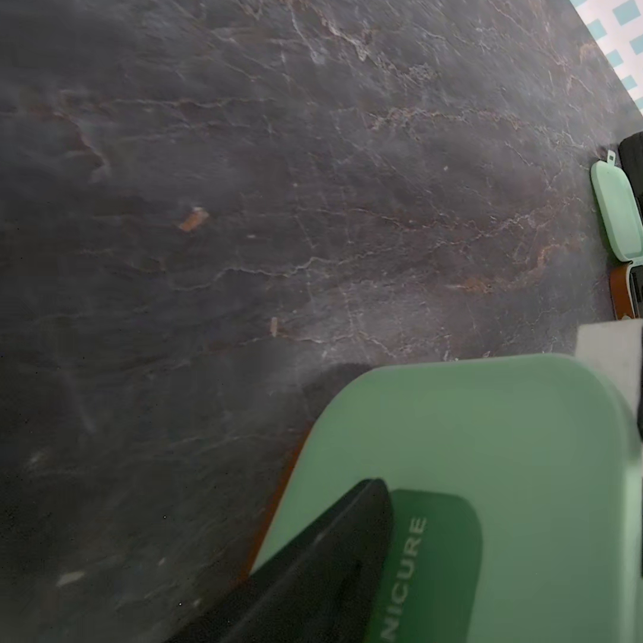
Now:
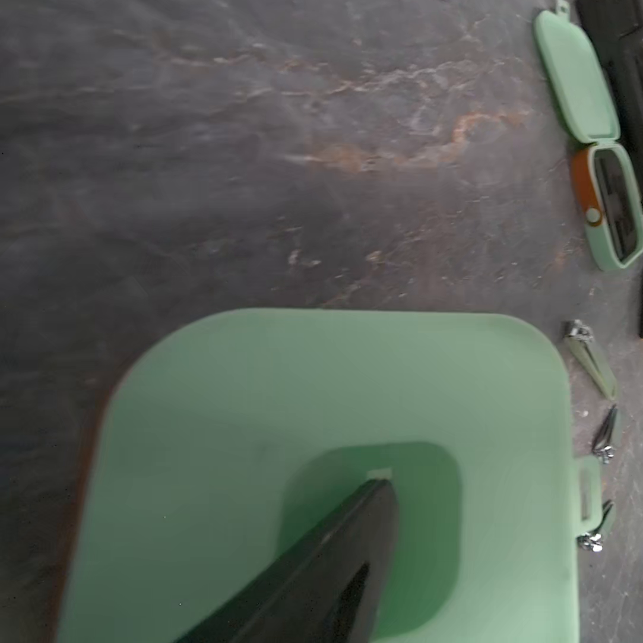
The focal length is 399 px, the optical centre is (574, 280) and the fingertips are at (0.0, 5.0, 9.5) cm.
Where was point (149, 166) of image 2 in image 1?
[388, 297]
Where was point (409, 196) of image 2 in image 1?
[509, 310]
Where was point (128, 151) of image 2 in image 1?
[381, 288]
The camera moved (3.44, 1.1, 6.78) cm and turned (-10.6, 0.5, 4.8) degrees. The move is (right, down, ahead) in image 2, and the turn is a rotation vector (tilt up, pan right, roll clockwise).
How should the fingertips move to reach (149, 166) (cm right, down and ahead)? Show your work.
In image 1: (388, 297)
Lens distortion: small
With the camera's turn undone = (388, 297) rotated by (10.6, -0.5, -4.8) degrees = (382, 239)
Parallax in x = 382 - 149 = 233 px
Pixels from centre = 382 - 574 = -192 px
Depth = (focal length * move right - pixels from centre * move ahead) / parallax = (399 * 3.44 - (-192) * 6.78) / 233 = (1372.56 - (-1301.76)) / 233 = 2674.32 / 233 = 11.5 cm
Right of the camera: about -12.3 cm
Down from the camera: about -3.1 cm
From the fingertips = (right, down, depth) - fingertips = (-12.3, -3.1, 11.5) - (0.0, 5.0, 9.5) = (-12.3, -8.1, 2.0) cm
Would closing now pinch that exact spot? no
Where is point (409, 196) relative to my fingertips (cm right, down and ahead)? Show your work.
In image 1: (509, 310)
Lens distortion: small
With the camera's turn undone = (509, 310) rotated by (10.6, -0.5, -4.8) degrees = (505, 242)
Parallax in x = 505 - 409 = 96 px
Pixels from centre = 505 - 574 = -69 px
Depth = (focal length * move right - pixels from centre * move ahead) / parallax = (399 * 3.44 - (-69) * 6.78) / 96 = (1372.56 - (-467.82)) / 96 = 1840.38 / 96 = 19.2 cm
Right of the camera: about -7.9 cm
Down from the camera: about -3.8 cm
From the fingertips = (right, down, depth) - fingertips = (-7.9, -3.8, 19.2) - (0.0, 5.0, 9.5) = (-7.9, -8.8, 9.7) cm
Would closing now pinch that exact spot? no
